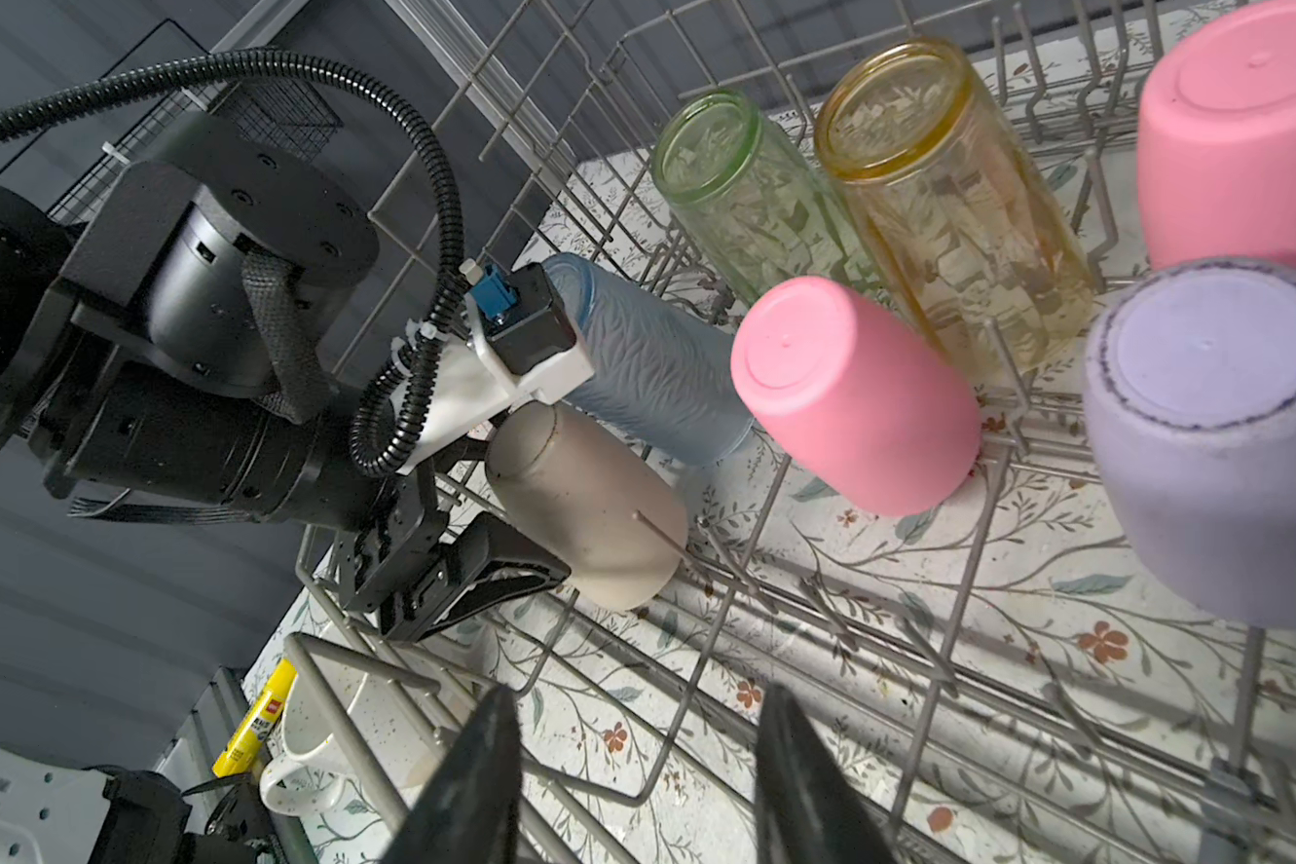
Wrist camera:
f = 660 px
Can you tell me if the beige cup at (570, 483) is right or left of the pink cup at (849, 390) in this shot? Answer: left
Is the pink cup at (849, 390) too wide for the jaws at an opening of 2 in? Reply YES or NO. Answer: YES
